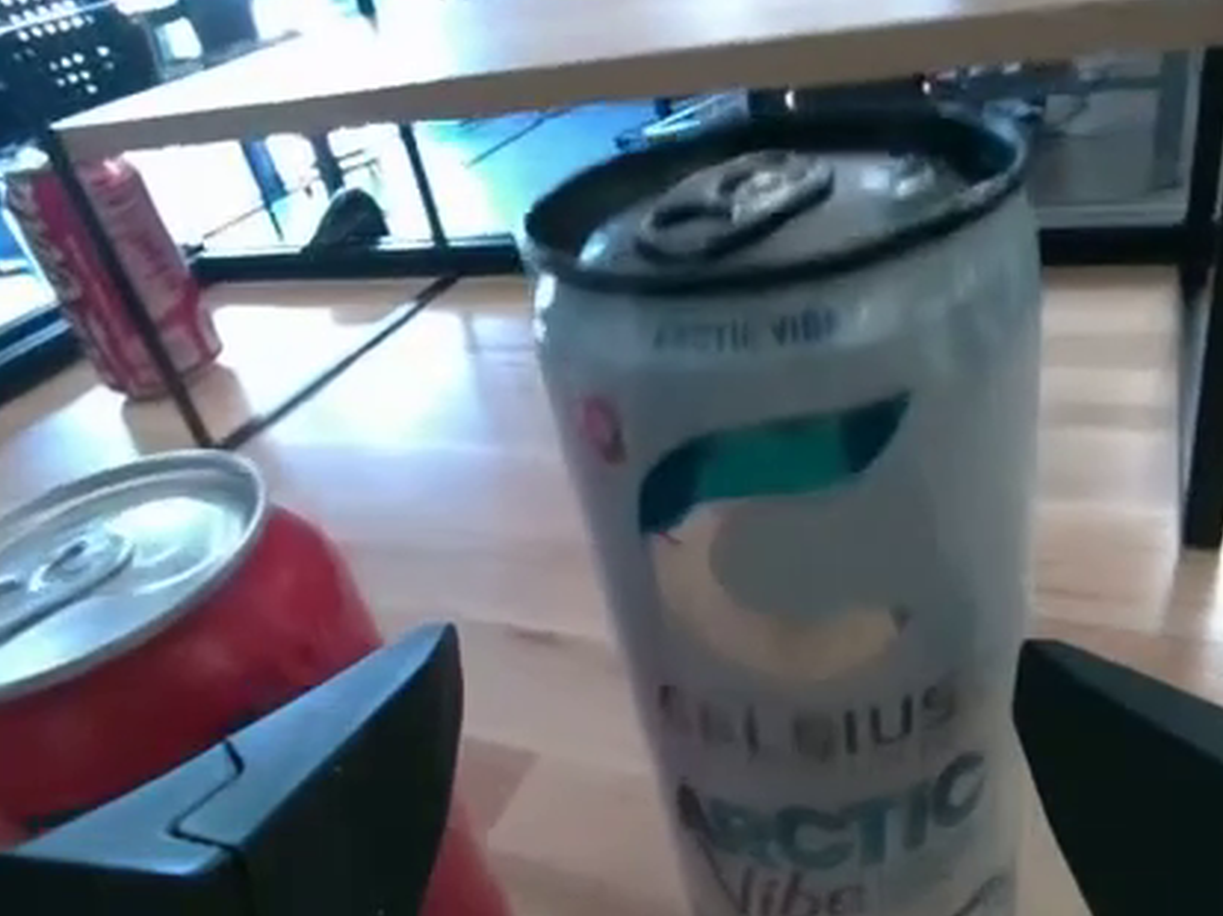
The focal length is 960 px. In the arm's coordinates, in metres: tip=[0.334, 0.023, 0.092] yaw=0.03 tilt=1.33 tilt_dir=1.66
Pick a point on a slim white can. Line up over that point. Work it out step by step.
Slim white can: pixel (807, 571)
Where the gripper would land: (764, 672)
Error right in the picture: about 0.006 m
Error up in the picture: about 0.002 m
Picture right, in the arm's axes = (cos(yaw), sin(yaw)) = (cos(0.03), sin(0.03)) = (1.000, 0.030)
Picture up, in the arm's axes = (-sin(yaw), cos(yaw)) = (-0.030, 1.000)
Move = error right * picture right + error up * picture up = 0.006 * (1.000, 0.030) + 0.002 * (-0.030, 1.000) = (0.006, 0.002) m
Target = tip + move = (0.334, 0.023) + (0.006, 0.002) = (0.340, 0.025) m
Distance to move = sqrt(0.006^2 + 0.002^2) = 0.006 m
Lined up before moving (within 0.02 m)? 0.006 < 0.02, so yes
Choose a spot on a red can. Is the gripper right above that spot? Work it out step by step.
Red can: pixel (155, 687)
Where the gripper would land: (764, 672)
Error right in the picture: about -0.075 m
Error up in the picture: about 0.005 m
Picture right, in the arm's axes = (cos(yaw), sin(yaw)) = (cos(0.03), sin(0.03)) = (1.000, 0.030)
Picture up, in the arm's axes = (-sin(yaw), cos(yaw)) = (-0.030, 1.000)
Move = error right * picture right + error up * picture up = -0.075 * (1.000, 0.030) + 0.005 * (-0.030, 1.000) = (-0.075, 0.003) m
Target = tip + move = (0.334, 0.023) + (-0.075, 0.003) = (0.259, 0.026) m
Distance to move = sqrt((-0.075)^2 + 0.003^2) = 0.075 m
Lined up (within 0.02 m)? 0.075 >= 0.02, so no
